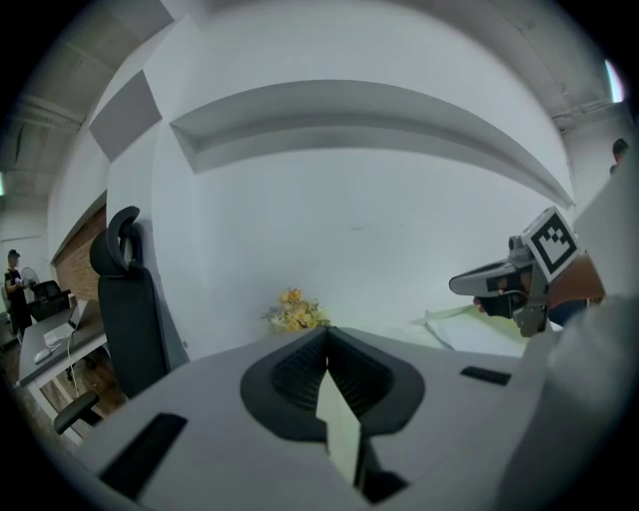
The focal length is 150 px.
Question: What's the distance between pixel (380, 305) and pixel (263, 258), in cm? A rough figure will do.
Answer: Around 45 centimetres.

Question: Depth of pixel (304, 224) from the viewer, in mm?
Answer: Around 473 millimetres.

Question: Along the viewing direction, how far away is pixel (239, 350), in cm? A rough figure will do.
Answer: Around 7 centimetres.

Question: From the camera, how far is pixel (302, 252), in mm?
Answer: Around 486 millimetres.

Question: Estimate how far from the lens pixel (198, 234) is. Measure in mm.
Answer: Around 447 millimetres.

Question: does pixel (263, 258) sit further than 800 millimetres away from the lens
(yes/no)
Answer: No.

